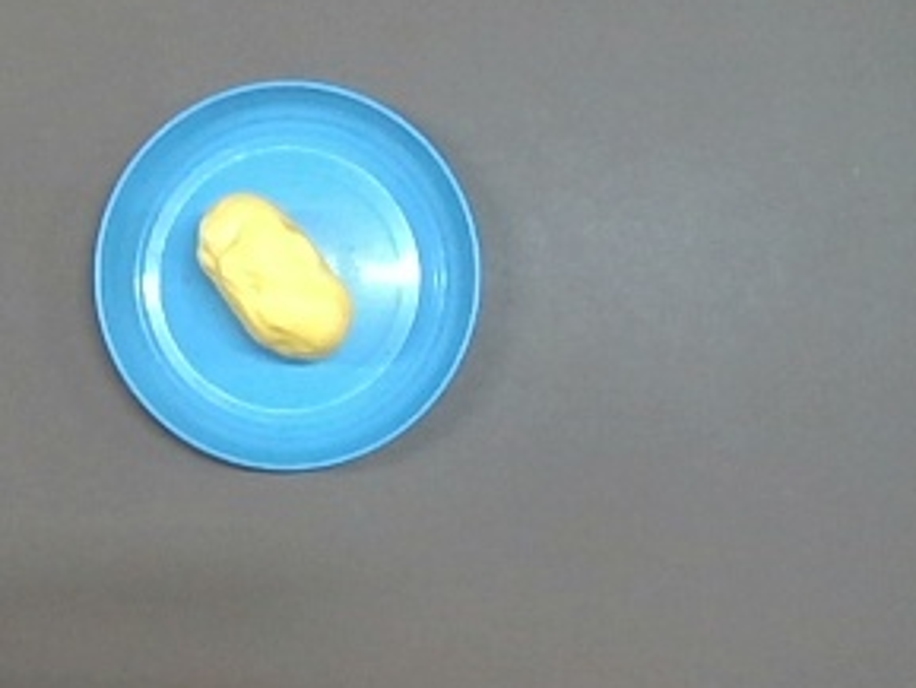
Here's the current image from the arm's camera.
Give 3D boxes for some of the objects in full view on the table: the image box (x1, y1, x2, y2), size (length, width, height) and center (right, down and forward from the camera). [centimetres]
1. blue plate: [95, 82, 482, 469]; [19.3, 19.1, 1.9]; [-8.9, -3.4, 64.1] cm

